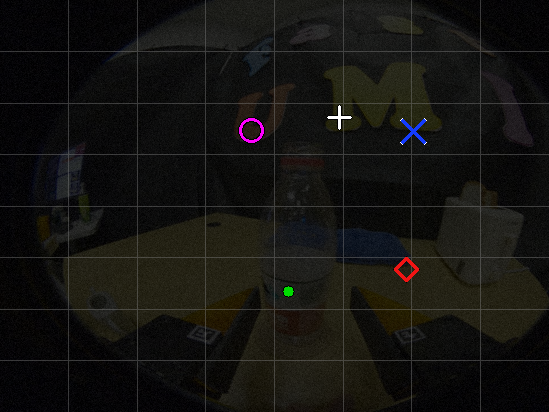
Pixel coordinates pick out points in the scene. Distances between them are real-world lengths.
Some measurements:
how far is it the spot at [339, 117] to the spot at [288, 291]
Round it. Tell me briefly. About 0.55 metres, straight-line.
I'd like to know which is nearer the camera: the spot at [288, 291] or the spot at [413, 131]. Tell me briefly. The spot at [288, 291] is nearer the lens.
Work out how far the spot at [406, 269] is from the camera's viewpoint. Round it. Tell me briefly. The depth is 0.28 metres.
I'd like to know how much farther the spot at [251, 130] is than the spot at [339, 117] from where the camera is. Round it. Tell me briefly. 0.24 metres farther.
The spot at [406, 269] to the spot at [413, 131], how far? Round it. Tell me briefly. roughly 0.38 metres
